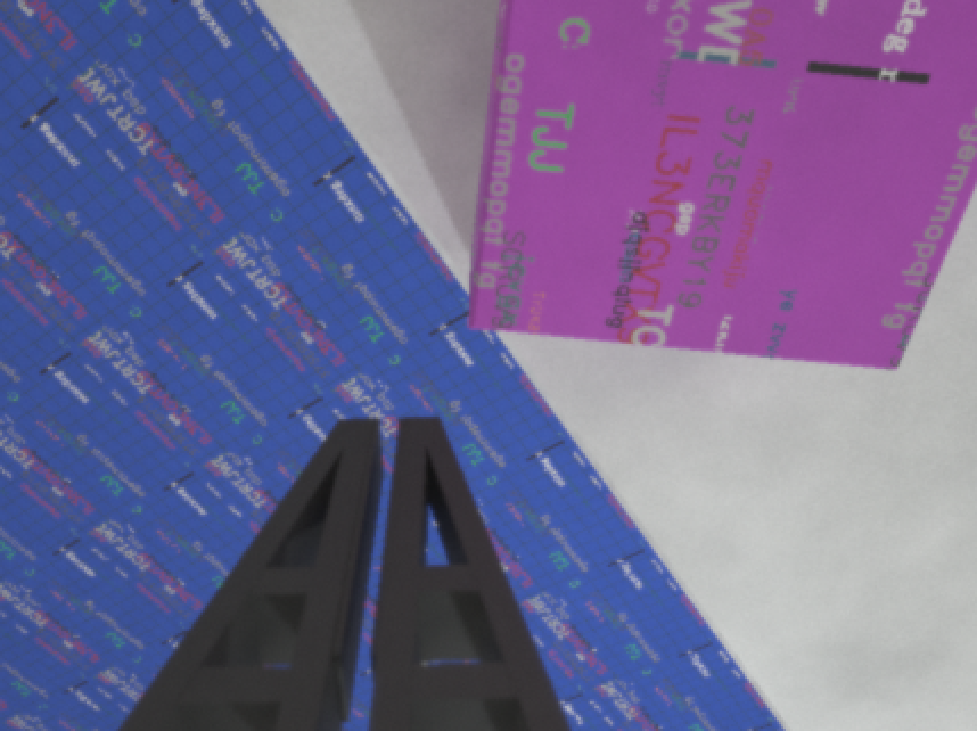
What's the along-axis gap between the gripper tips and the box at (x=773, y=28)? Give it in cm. Roughly 1.7 cm.
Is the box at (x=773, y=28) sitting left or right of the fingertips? Right.
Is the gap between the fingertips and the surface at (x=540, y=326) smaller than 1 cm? No.
